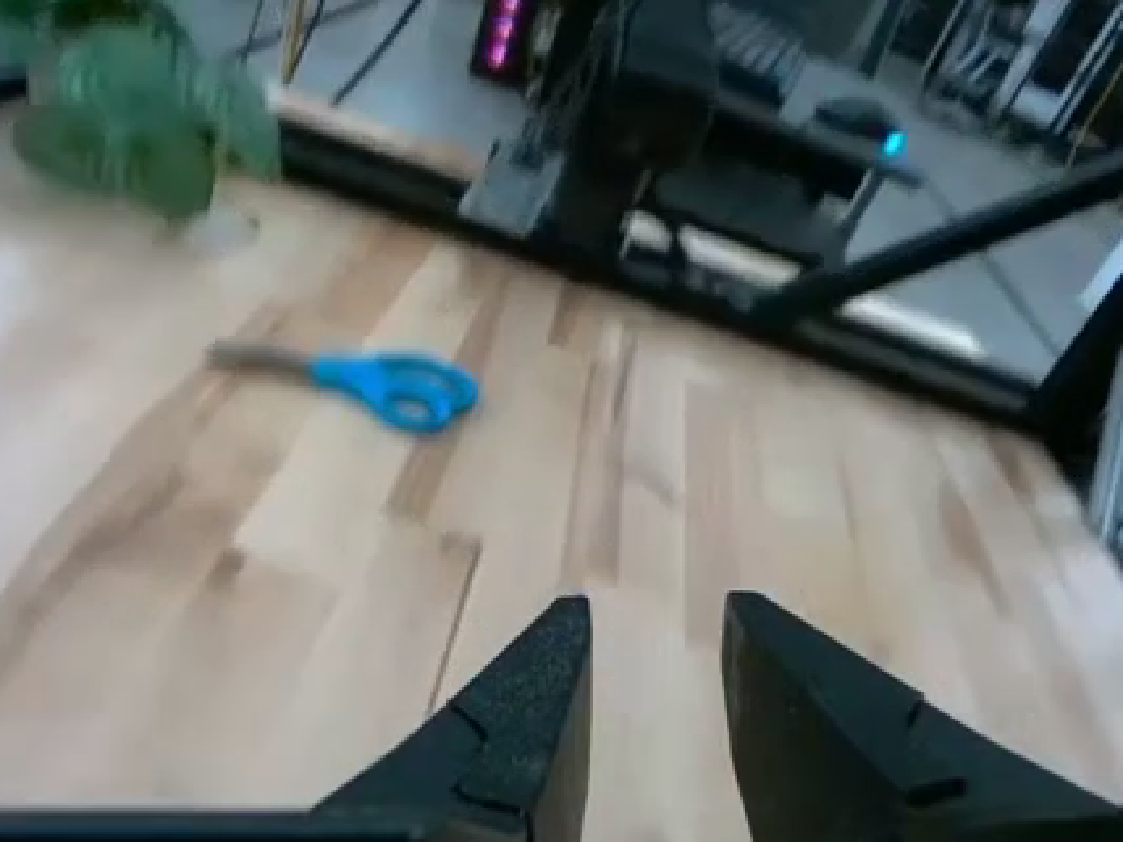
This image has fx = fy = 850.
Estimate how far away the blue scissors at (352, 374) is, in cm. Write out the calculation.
True size ≈ 11.3 cm
Endpoints: (238, 341), (467, 409)
Size in pixels = sqrt((467 - 238)^2 + (409 - 341)^2) = 239 px
Depth = focal length * true size / size in pixels = 850 * 11.3 / 239 = 40.2 cm
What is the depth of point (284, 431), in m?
0.360
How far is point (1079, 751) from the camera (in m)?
0.357
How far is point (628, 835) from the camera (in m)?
0.261
